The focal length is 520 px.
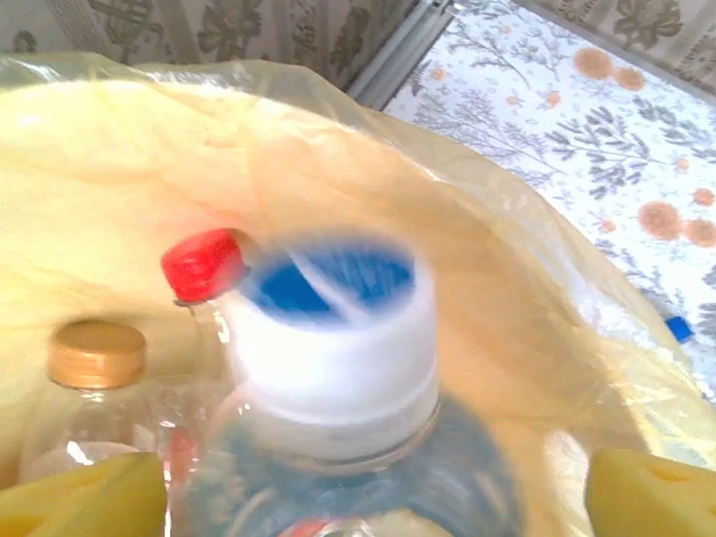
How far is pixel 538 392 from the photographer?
0.145 meters

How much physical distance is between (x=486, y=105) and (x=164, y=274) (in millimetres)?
399

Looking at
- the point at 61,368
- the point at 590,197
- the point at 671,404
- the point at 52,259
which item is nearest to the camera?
the point at 671,404

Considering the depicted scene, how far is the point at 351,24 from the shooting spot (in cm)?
49.2

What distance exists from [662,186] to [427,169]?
45.3 cm

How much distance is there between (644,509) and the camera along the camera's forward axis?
0.245 feet

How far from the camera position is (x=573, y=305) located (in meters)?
0.121

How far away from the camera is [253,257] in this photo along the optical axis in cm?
20.6

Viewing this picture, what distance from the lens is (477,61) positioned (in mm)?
528

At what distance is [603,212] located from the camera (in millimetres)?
474

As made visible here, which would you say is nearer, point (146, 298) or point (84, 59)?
point (84, 59)

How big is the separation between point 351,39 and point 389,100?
0.071 meters

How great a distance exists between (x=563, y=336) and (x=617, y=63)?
1.704ft

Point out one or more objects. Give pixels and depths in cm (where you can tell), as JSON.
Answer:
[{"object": "red-capped bottle", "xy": [206, 261], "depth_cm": 19.1}, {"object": "clear plastic bottle", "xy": [335, 366]}, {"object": "lined bin", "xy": [83, 192], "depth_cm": 16.2}]

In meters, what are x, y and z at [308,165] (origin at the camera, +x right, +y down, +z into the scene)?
(-0.014, -0.029, 0.146)

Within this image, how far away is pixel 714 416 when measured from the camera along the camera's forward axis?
11.4 cm

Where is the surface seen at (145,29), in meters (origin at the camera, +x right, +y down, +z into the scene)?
(-0.112, -0.126, 0.278)

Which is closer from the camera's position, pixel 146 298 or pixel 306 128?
pixel 306 128
